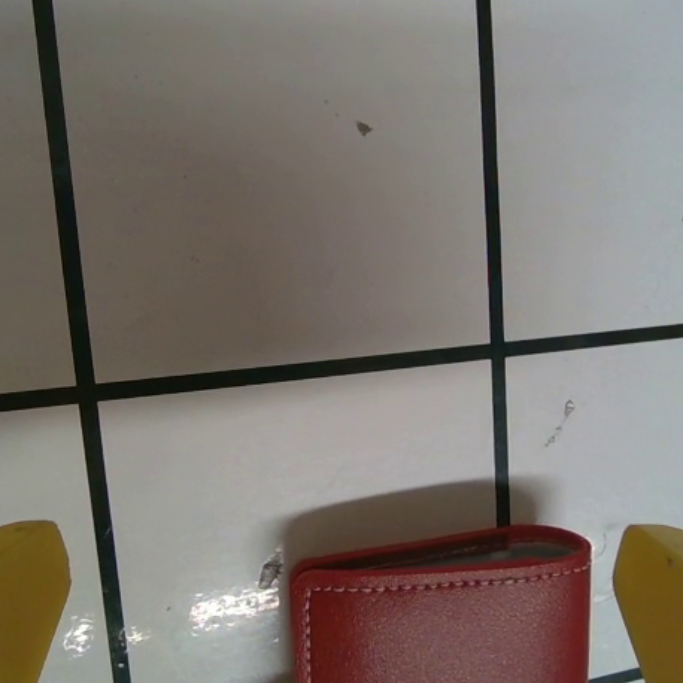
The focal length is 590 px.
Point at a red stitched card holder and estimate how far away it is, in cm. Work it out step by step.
Location: (479, 610)
Endpoints: (291, 608), (588, 608)
Size in pixels = 588 − 291 = 297 px
Real size ≈ 7.2 cm
Distance = focal length × real size ÷ size in pixels = 590 × 7.2 ÷ 297 = 14.3 cm
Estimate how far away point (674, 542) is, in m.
0.081
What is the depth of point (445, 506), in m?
0.153
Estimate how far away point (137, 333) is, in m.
0.132
